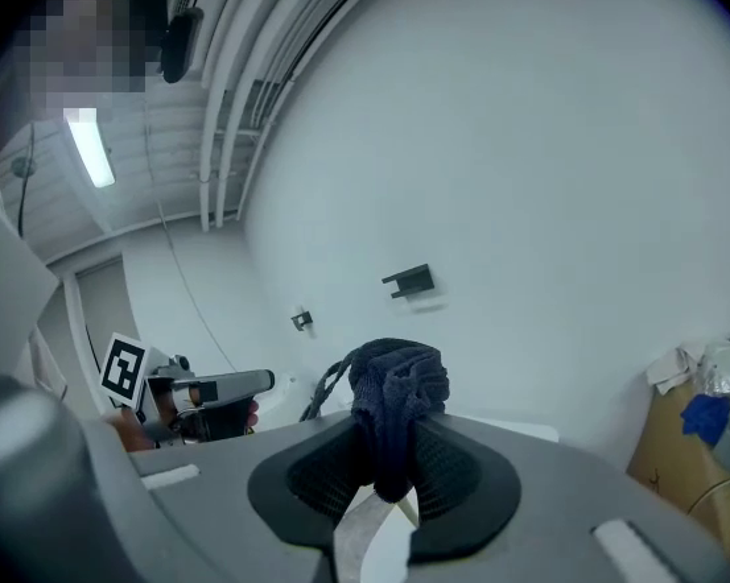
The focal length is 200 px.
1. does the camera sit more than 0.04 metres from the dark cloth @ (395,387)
Yes
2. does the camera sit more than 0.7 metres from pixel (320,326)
Yes
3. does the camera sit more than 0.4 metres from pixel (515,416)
Yes
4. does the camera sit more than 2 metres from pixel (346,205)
No
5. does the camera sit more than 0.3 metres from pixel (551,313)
Yes
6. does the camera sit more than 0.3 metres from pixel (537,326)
Yes
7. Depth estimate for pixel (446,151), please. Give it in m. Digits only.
0.557
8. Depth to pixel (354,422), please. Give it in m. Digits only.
0.086
